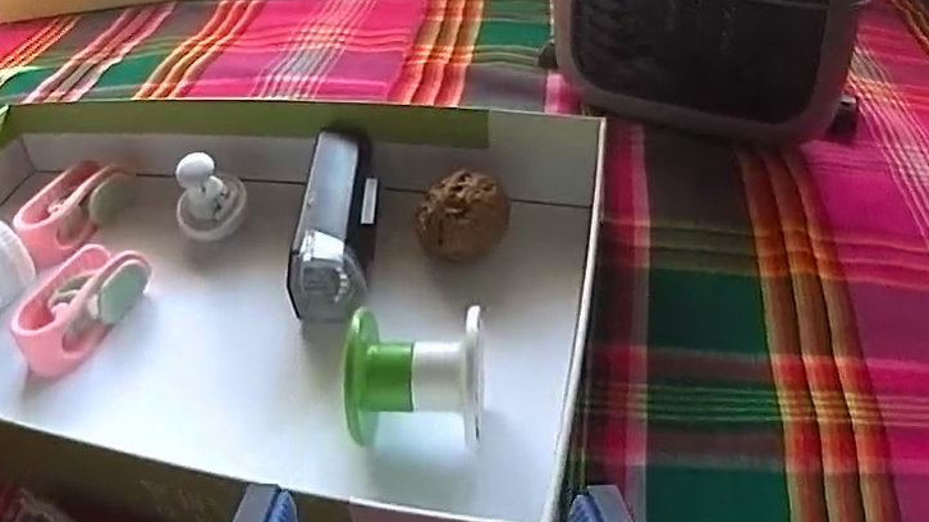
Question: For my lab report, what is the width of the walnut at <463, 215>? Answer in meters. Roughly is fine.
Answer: 0.03

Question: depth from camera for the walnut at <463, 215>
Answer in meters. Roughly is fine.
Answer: 0.23

